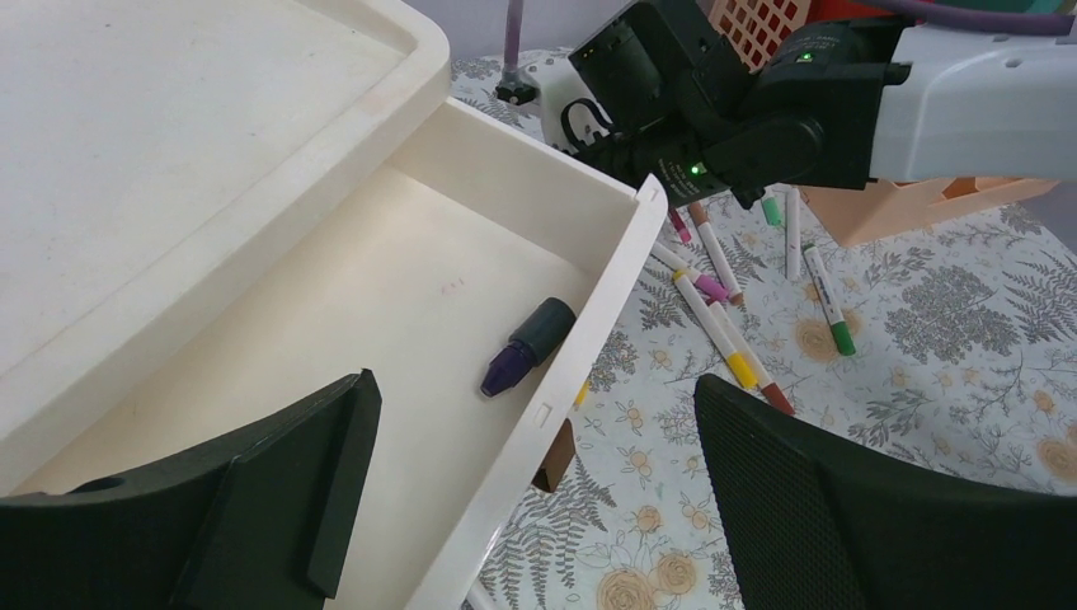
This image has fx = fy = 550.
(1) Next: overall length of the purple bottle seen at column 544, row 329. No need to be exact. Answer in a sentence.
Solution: In real life, the purple bottle seen at column 544, row 329 is about 6 cm long.
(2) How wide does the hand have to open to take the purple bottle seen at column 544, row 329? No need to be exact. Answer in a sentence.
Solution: The purple bottle seen at column 544, row 329 is roughly 2 cm across.
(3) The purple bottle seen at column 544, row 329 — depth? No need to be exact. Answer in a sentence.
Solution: The distance from the camera to the purple bottle seen at column 544, row 329 is 26 cm.
